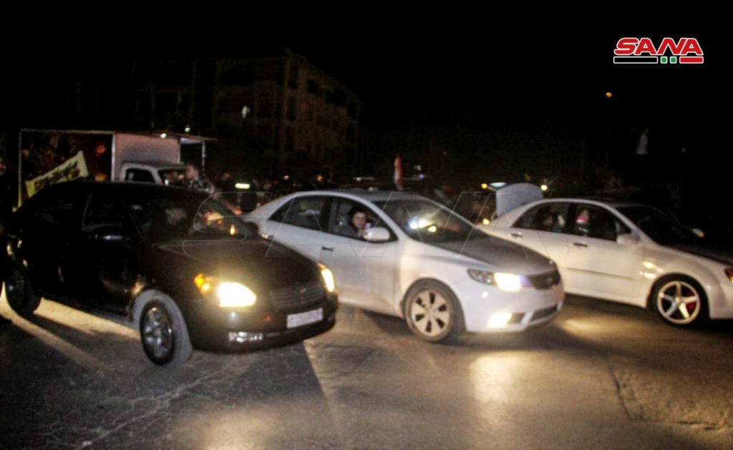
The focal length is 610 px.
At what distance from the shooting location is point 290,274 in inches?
208

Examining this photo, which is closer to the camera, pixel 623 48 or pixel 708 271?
pixel 708 271

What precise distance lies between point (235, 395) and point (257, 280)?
934mm

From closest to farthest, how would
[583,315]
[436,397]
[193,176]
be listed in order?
[436,397] < [583,315] < [193,176]

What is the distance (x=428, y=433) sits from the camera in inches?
156

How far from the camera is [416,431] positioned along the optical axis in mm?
3992

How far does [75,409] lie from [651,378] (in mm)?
4558

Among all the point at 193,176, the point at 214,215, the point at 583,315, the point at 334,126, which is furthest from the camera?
the point at 334,126

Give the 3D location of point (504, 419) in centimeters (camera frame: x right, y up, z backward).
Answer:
(96, -136, -425)

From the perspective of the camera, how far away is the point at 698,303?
683 cm

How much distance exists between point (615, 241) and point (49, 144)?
13155 millimetres

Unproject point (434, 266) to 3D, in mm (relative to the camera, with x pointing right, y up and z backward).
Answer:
(676, -415, -6078)

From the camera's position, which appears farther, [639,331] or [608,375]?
[639,331]

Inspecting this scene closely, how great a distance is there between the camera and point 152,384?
474 centimetres

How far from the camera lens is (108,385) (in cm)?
469

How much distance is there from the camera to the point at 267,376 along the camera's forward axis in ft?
16.5

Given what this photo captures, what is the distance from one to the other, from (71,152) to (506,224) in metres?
11.0

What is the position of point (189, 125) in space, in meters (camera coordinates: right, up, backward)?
(-13.32, 7.48, -45.69)

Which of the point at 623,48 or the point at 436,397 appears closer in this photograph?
the point at 436,397

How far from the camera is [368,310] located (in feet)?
22.8

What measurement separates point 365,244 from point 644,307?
11.5 ft

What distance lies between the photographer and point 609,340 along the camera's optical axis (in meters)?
6.41

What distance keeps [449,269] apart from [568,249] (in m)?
2.61
